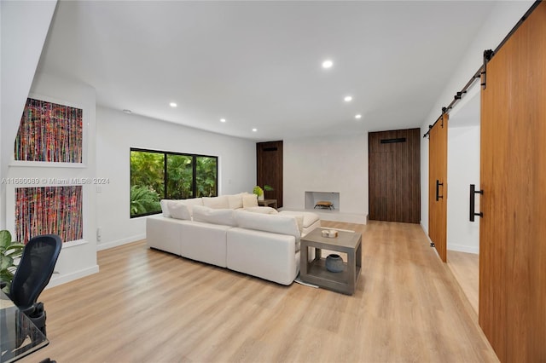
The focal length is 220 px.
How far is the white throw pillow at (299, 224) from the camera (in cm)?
293.0
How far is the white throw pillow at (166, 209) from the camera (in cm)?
401.2
